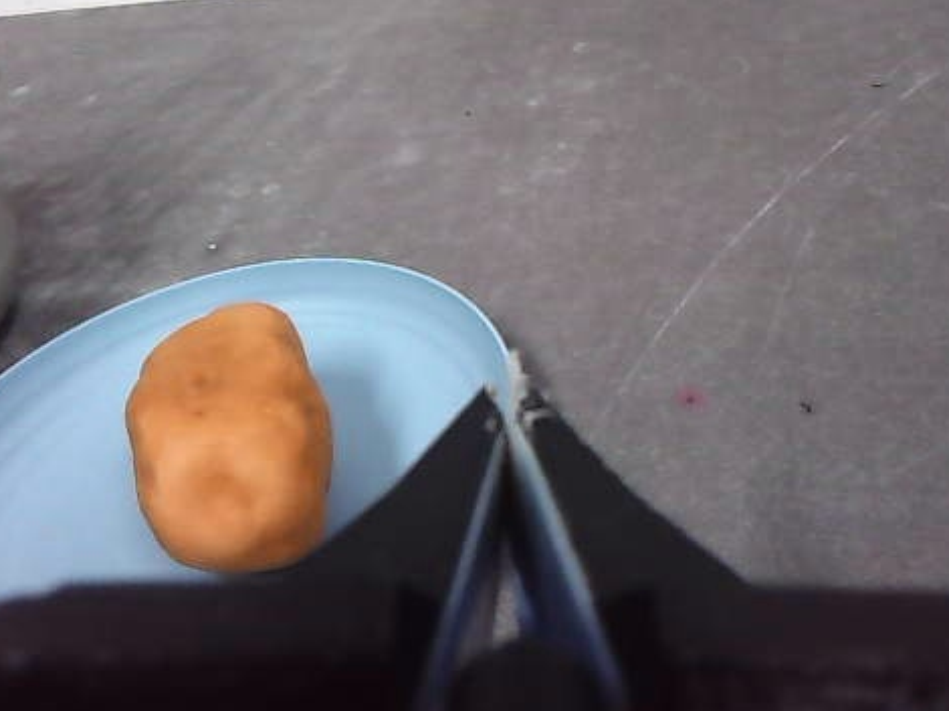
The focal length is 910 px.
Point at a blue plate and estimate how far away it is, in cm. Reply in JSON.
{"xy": [15, 505], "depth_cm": 30.1}
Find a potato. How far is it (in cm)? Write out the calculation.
Position in the image: (225, 411)
Edges: (135, 454), (330, 424)
Size in the image = √((330 - 135)² + (454 - 424)²) = 197 px
Real size ≈ 5.3 cm
Depth = focal length × real size / size in the image = 910 × 5.3 / 197 = 24.5 cm
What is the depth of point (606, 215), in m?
0.413
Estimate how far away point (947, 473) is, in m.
0.266
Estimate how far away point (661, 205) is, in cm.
41.4
